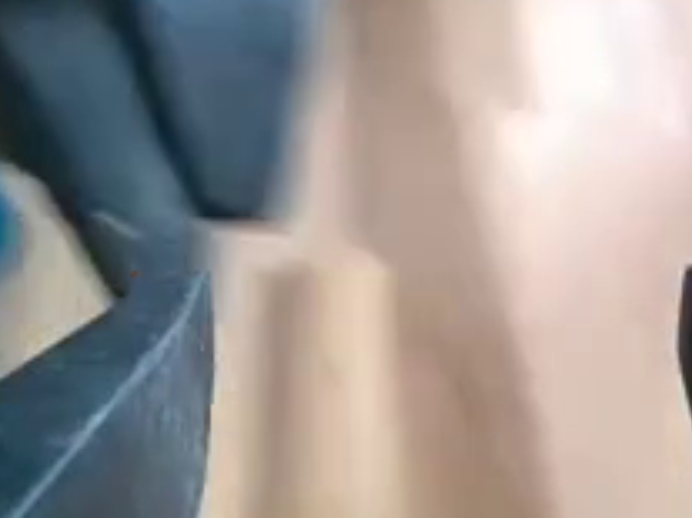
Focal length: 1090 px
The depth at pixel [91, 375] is 8.0 centimeters.
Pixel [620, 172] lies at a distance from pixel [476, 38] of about 8.7 centimeters.
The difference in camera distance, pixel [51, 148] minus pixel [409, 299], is -20.1 centimeters.
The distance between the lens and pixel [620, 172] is 35.2 centimeters.
